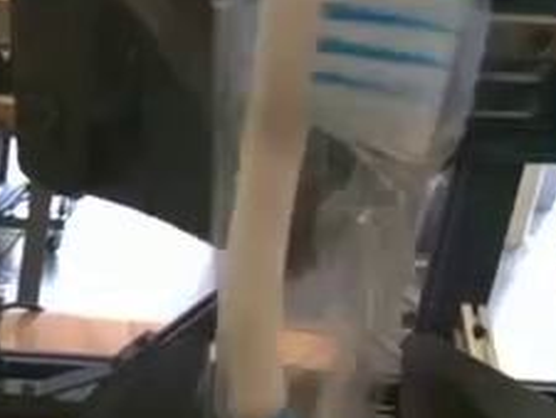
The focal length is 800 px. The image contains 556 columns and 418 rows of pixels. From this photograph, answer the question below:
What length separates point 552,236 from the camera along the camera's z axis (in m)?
4.83

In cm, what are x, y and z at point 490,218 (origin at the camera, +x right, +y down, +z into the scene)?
(13.6, 0.7, 52.2)

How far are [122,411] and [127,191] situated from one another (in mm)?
67

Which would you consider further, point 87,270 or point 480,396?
point 87,270

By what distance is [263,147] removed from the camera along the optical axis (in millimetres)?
87

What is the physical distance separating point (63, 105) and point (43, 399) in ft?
1.23

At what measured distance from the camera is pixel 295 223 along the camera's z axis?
0.296 ft

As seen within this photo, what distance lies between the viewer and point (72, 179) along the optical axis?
0.481ft

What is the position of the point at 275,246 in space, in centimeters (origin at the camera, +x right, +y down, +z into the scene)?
(0.0, 0.4, 8.8)

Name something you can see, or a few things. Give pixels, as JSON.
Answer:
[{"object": "brush", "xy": [297, 147]}]

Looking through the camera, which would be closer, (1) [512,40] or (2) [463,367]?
(2) [463,367]

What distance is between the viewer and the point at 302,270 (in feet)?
0.31

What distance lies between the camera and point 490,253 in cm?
52.9

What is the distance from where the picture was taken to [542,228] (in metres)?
4.88

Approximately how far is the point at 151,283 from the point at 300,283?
2.85 meters

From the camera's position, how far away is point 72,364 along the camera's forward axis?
0.52m

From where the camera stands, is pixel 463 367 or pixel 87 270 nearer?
pixel 463 367
